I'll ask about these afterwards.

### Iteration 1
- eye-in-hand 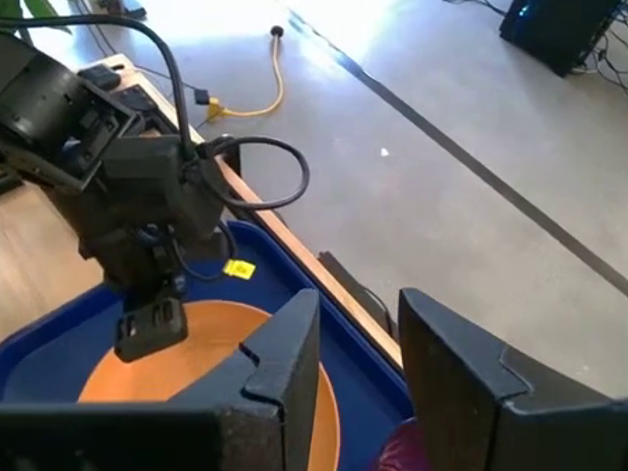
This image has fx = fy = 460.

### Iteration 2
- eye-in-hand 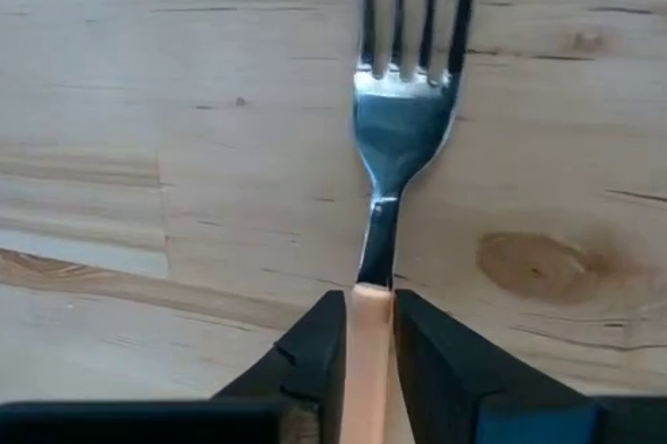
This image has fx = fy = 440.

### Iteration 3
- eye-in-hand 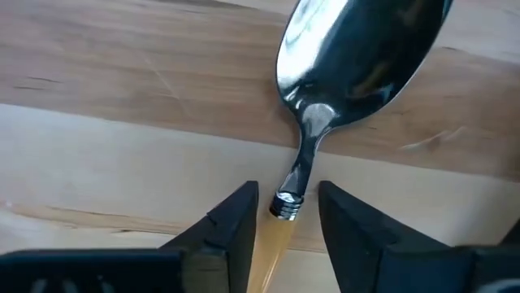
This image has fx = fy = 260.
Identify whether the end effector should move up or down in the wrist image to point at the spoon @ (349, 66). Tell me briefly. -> Should be up.
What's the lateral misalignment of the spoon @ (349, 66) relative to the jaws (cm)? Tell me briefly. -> About 1.3 centimetres to the right.
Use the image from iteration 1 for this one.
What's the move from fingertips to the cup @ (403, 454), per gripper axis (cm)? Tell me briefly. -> Head 5.0 centimetres to the right, 21.6 centimetres down and 15.8 centimetres forward.
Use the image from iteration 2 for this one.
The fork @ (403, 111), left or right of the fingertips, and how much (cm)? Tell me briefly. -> 0.6 centimetres to the right, roughly.
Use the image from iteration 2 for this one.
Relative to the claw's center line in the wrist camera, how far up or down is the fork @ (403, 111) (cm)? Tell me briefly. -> Offset is 4.6 centimetres up.
